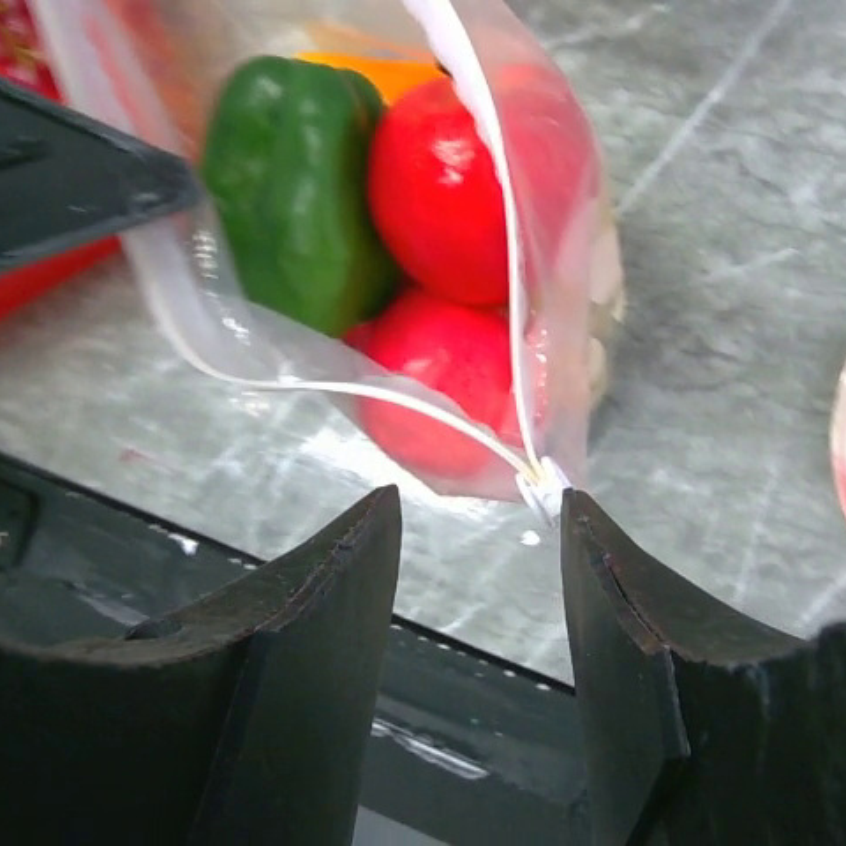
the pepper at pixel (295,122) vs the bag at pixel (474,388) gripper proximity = bag
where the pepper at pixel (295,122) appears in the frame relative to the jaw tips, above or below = above
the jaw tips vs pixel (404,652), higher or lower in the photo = higher
